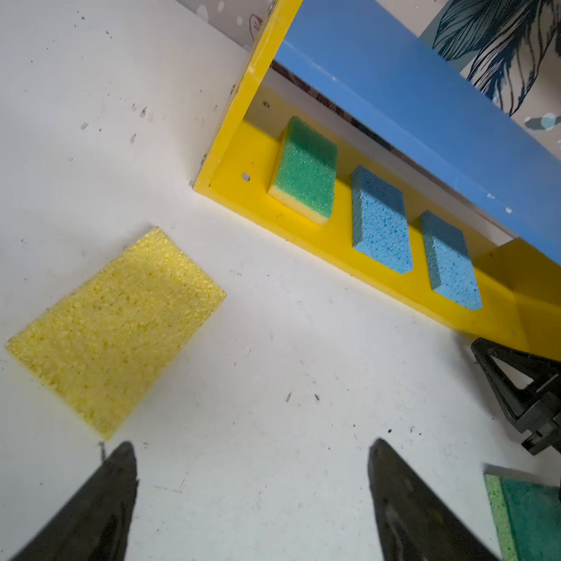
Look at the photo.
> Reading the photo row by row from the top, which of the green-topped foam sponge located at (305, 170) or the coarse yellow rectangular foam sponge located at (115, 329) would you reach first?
the green-topped foam sponge
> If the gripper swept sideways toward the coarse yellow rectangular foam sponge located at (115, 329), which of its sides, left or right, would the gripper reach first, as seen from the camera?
right
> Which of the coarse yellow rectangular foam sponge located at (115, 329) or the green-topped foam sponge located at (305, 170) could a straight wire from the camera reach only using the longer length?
the green-topped foam sponge
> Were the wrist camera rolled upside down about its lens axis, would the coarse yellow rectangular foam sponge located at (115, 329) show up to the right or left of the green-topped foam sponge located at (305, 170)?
right
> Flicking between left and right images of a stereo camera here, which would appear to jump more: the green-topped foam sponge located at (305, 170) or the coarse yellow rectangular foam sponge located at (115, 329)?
the coarse yellow rectangular foam sponge
